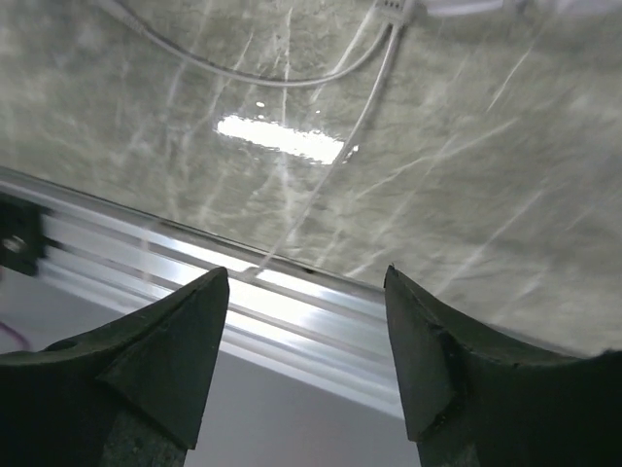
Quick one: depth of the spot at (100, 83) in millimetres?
256
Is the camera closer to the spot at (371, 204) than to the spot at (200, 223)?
yes
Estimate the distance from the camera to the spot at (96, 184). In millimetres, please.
290
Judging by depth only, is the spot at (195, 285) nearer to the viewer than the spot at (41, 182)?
yes
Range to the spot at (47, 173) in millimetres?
302
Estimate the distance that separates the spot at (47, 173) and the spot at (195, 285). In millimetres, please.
260
